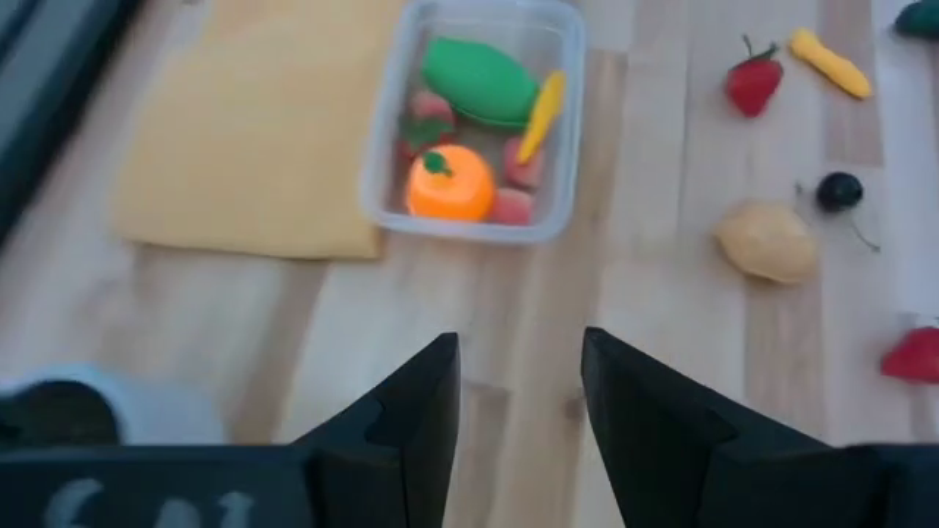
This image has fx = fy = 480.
In the left-right direction, the tan potato is displaced from the claw by 0.16 metres to the right.
The side of the gripper that the orange toy fruit at pixel (451, 184) is on is the left.
The end effector points straight at the pink berry at pixel (523, 175) after shifting 0.02 metres to the right and 0.01 metres up.
For the fingertips to be even with the orange toy fruit at pixel (451, 184), the arm must advance 0.18 metres.
